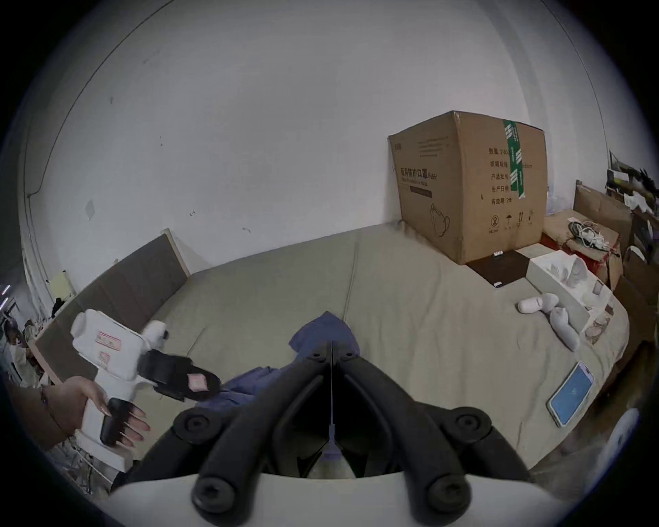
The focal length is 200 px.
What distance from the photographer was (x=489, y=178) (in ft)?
1.424

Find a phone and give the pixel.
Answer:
(571, 391)

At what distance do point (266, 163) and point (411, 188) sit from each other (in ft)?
2.524

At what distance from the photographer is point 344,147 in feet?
3.018

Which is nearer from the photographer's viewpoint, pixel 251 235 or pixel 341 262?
pixel 341 262

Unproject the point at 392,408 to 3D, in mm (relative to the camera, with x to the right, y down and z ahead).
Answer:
(21, 49, 53)

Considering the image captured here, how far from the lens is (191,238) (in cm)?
110.5

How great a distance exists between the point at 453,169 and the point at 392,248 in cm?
40.5

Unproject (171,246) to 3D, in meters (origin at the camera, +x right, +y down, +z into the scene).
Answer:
(-1.095, -0.119, 1.056)

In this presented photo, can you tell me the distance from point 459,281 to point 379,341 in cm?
31.8

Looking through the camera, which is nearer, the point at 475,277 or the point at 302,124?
the point at 475,277

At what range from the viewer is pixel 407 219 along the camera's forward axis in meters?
1.010

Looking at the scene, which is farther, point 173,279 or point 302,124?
point 173,279

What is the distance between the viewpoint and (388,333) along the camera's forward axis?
41.6 cm

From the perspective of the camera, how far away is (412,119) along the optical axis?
0.833 metres

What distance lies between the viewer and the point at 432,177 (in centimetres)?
61.4

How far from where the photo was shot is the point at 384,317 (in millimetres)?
465

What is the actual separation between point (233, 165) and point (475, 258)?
1.243 meters
